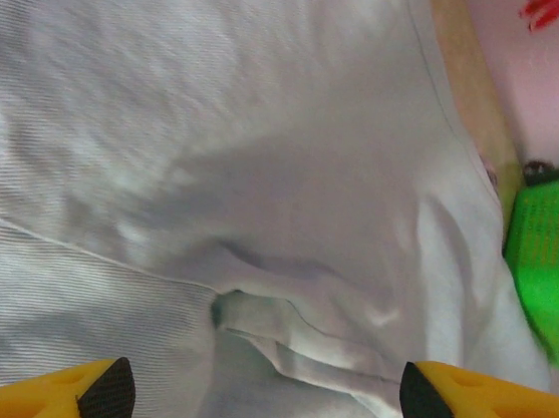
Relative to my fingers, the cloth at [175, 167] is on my left.
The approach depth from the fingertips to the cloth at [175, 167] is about 10.3cm.
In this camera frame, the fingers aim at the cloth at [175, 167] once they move up.
